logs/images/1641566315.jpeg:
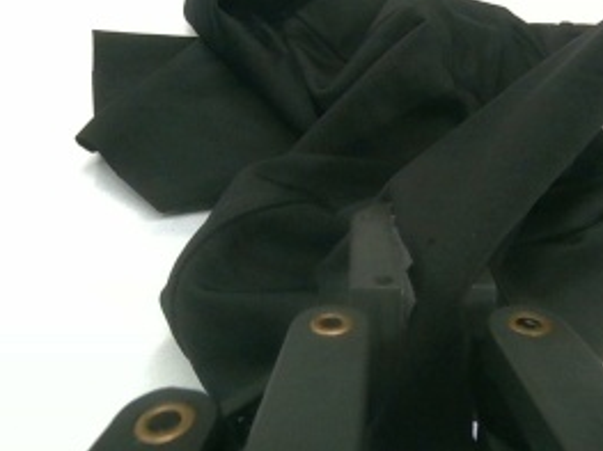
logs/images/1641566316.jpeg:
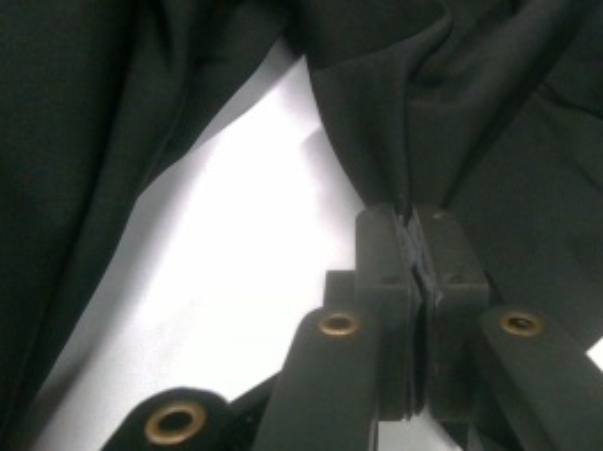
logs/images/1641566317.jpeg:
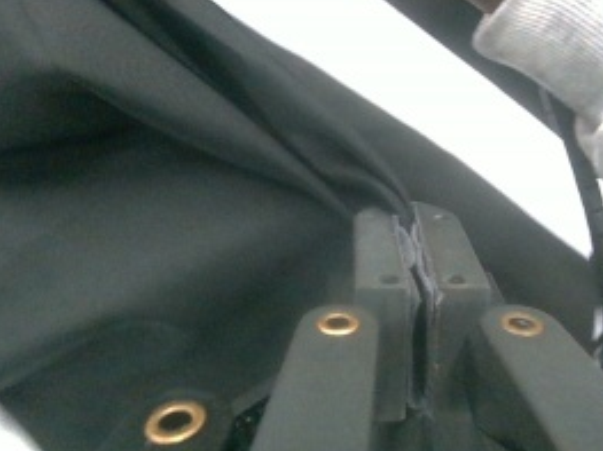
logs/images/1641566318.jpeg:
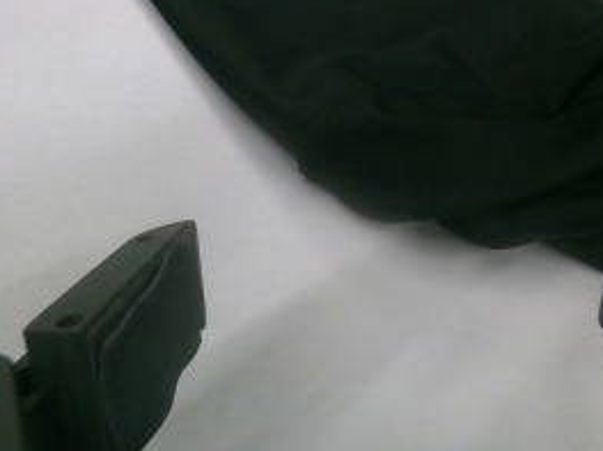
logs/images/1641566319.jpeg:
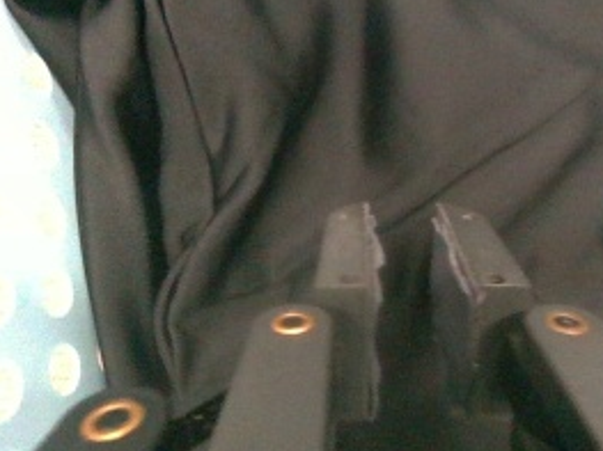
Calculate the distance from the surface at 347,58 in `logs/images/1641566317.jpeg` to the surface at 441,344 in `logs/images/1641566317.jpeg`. 29.8 centimetres
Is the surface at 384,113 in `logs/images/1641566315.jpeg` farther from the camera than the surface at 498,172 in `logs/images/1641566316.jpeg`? yes
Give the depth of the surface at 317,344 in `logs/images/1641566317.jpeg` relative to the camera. 6.7 centimetres
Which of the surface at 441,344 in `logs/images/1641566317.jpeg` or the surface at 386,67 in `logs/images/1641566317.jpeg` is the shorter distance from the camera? the surface at 441,344 in `logs/images/1641566317.jpeg`
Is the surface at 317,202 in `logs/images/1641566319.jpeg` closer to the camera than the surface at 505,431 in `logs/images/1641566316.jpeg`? no
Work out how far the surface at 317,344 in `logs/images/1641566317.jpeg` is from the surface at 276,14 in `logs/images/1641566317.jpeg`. 31.6 centimetres
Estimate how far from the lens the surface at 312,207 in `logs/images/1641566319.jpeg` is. 12.4 centimetres
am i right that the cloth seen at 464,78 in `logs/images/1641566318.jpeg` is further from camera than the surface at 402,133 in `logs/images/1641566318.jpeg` yes
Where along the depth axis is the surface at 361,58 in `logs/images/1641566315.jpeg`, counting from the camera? 19.9 centimetres
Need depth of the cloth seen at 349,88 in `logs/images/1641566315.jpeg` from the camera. 19.8 centimetres
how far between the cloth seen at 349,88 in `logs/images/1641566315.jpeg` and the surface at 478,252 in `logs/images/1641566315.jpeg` 12.2 centimetres
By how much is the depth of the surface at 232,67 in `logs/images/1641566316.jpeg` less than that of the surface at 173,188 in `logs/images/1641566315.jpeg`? 5.7 centimetres
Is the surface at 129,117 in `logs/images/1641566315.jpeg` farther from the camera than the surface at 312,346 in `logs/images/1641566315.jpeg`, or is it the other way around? the surface at 129,117 in `logs/images/1641566315.jpeg`
